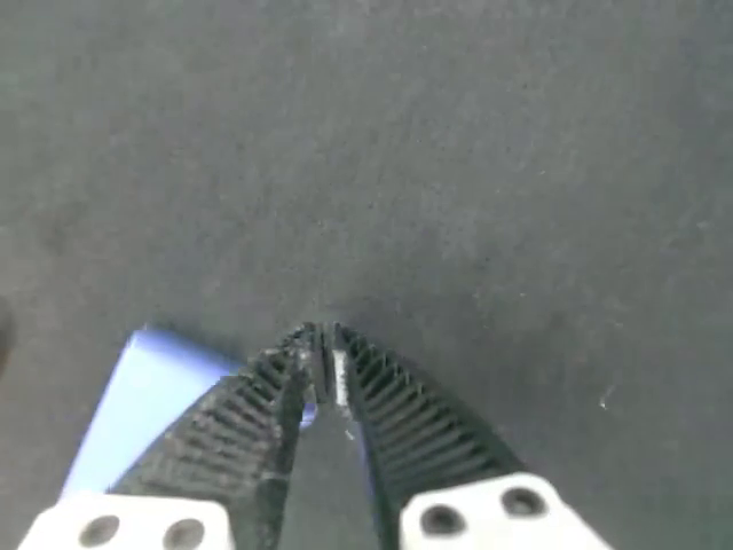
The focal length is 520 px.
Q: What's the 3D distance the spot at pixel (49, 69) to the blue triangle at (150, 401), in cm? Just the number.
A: 7.9
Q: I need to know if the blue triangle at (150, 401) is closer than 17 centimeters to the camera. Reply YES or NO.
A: YES.
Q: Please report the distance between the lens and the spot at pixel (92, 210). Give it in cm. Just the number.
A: 12.2
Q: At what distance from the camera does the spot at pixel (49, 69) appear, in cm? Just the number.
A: 11.4
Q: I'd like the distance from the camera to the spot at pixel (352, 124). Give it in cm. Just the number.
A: 12.1
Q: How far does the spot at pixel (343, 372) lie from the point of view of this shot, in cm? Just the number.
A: 11.5
